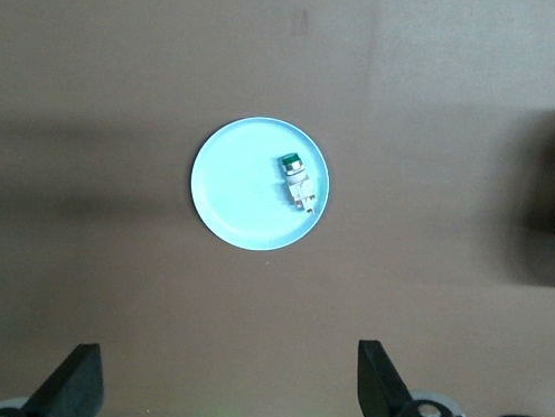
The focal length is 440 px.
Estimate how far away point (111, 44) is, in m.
0.552
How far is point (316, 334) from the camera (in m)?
0.659
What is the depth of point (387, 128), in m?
0.574
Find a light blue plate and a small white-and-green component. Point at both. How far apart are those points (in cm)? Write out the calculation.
Light blue plate: at (240, 191), depth ≈ 59.7 cm
Small white-and-green component: at (299, 183), depth ≈ 56.2 cm
Difference across the image ≈ 7.9 cm
Depth difference = 59.7 - 56.2 = 3.5 cm
Total distance = sqrt(difference across the image^2 + depth difference^2) = sqrt(7.9^2 + 3.5^2) = 8.6 cm
